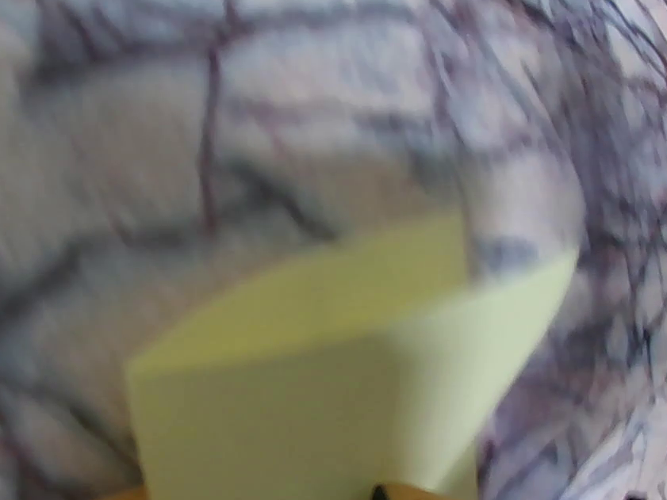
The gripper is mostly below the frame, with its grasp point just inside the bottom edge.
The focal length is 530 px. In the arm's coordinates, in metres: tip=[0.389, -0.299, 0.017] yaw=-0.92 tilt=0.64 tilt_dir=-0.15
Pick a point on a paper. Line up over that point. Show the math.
Paper: pixel (357, 367)
Going straight down, the gripper lands at: (240, 483)
Error right in the image ≈ 0.028 m
Error up in the image ≈ 0.019 m
Image right, in the arm's axes = (cos(yaw), sin(yaw)) = (cos(-0.92), sin(-0.92)) = (0.606, -0.796)
Image up, in the arm's axes = (-sin(yaw), cos(yaw)) = (0.796, 0.606)
Move = error right × image right + error up × image up = 0.028 × (0.606, -0.796) + 0.019 × (0.796, 0.606) = (0.032, -0.011) m
Goal = tip + move = (0.389, -0.299) + (0.032, -0.011) = (0.421, -0.310) m
Distance to move = √(0.032² + (-0.011)²) = 0.034 m
Already lined up (within 0.02 m)? 0.034 ≥ 0.02, so no
